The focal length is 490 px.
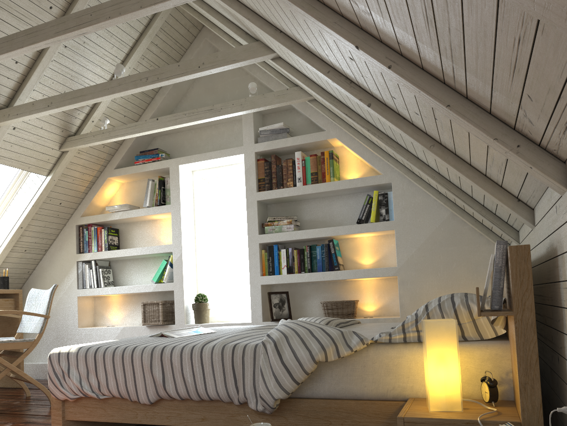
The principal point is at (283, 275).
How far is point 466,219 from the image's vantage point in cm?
275

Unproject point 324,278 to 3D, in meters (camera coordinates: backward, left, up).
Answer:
(-3.56, -0.30, -0.01)

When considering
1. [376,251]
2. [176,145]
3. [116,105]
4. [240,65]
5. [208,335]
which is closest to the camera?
[208,335]

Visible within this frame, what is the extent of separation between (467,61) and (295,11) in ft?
1.89

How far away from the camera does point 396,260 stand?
3570mm

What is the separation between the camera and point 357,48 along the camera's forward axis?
1.17 meters

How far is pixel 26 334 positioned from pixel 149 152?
212 centimetres

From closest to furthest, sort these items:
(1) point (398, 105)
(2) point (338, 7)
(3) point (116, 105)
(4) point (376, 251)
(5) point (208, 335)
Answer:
(2) point (338, 7), (1) point (398, 105), (5) point (208, 335), (4) point (376, 251), (3) point (116, 105)

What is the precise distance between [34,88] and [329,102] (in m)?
2.13

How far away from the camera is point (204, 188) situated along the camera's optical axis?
4.29 meters

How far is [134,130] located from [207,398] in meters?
2.49

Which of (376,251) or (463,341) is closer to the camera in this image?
(463,341)

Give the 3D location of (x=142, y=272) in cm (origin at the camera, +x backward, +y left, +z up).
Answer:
(-441, 127, 4)

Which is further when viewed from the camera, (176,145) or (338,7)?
(176,145)

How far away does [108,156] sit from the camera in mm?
4264

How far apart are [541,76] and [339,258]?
2.89 metres

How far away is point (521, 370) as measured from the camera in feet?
3.95

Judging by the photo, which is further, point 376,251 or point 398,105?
point 376,251

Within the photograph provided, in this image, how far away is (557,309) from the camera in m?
1.23

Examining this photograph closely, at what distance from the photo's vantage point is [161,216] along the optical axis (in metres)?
4.24

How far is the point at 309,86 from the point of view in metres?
2.49

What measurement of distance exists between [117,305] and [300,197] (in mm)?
2027

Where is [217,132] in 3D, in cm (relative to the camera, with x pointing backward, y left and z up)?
(-416, 57, 122)
